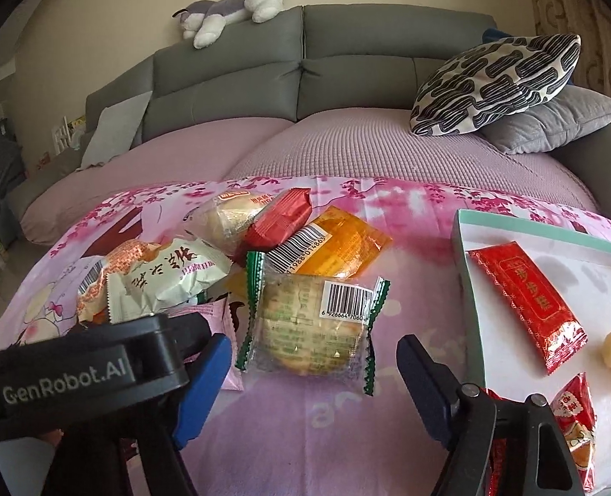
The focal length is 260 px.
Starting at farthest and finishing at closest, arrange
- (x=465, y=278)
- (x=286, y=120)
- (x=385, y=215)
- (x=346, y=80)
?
1. (x=286, y=120)
2. (x=346, y=80)
3. (x=385, y=215)
4. (x=465, y=278)

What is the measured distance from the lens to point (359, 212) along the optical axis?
0.25m

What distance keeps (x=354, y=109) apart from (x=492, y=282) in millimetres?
709

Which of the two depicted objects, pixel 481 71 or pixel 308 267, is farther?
pixel 481 71

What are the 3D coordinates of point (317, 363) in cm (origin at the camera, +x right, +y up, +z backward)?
(0.6, -5.5, -11.6)

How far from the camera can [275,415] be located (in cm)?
11.4

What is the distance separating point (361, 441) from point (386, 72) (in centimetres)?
91.9

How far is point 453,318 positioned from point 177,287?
0.17 metres

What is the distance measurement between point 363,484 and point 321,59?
3.419 ft

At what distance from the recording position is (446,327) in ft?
0.46

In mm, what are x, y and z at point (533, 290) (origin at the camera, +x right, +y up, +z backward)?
(163, -27, -132)

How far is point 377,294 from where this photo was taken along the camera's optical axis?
0.423 feet

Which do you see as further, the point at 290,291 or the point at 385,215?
the point at 385,215

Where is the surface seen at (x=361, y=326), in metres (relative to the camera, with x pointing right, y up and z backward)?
(0.027, -0.038, -0.120)

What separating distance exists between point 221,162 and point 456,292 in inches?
19.61

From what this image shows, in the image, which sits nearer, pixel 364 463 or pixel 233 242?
pixel 364 463

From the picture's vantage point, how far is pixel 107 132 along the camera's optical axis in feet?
2.87

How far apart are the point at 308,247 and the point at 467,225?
13.9cm

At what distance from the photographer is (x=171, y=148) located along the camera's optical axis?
0.65 meters

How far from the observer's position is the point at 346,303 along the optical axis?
4.87 inches

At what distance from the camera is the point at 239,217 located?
0.20m

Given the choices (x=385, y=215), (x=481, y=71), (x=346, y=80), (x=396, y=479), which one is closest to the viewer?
(x=396, y=479)

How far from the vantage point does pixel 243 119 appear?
80.6 cm
